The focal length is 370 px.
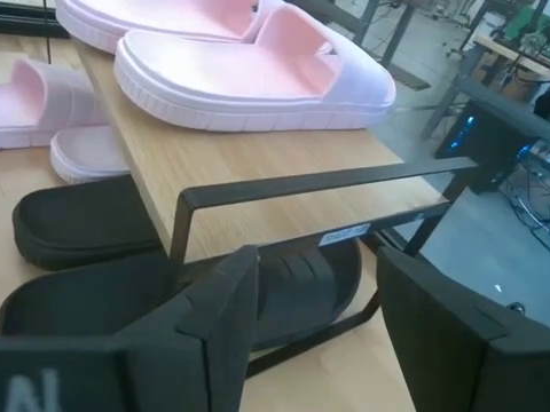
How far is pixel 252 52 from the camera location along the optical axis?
0.929 ft

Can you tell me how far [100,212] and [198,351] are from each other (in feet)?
0.993

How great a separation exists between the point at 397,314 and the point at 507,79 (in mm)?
3427

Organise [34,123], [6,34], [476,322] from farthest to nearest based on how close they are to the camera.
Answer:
[6,34], [34,123], [476,322]

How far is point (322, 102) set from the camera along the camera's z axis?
10.02 inches

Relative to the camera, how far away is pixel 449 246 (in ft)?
7.039

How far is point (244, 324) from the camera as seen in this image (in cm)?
8.9

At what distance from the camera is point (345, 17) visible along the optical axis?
332.6 cm

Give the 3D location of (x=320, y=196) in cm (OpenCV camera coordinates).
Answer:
(2.7, -0.6, 21.8)

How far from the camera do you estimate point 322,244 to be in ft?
0.673

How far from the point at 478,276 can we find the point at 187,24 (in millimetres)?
2147

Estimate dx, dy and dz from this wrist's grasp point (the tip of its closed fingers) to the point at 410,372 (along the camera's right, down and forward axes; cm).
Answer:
(1.7, 2.0, -2.5)

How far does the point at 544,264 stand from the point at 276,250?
2772 millimetres

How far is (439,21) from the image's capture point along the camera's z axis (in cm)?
378.0

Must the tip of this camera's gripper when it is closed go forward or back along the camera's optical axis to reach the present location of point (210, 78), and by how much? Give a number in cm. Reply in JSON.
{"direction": "forward", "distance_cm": 11.5}

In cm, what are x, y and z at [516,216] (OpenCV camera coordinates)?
(177.5, 8.0, 268.1)

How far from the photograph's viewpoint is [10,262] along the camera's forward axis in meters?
0.308

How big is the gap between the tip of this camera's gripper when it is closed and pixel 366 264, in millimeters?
341

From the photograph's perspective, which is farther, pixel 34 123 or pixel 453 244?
pixel 453 244

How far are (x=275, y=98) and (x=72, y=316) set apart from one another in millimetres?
197

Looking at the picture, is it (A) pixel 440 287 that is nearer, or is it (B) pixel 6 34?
(A) pixel 440 287

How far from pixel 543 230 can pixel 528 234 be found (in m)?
0.242

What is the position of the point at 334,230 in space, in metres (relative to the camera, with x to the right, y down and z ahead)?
(0.032, 0.013, 0.202)

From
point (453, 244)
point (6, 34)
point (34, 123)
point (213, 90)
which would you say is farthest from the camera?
point (453, 244)

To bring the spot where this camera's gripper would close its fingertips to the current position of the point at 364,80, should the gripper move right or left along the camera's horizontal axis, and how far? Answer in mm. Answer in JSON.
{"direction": "right", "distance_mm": 51}

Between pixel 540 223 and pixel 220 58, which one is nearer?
pixel 220 58

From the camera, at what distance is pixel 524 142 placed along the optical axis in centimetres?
248.8
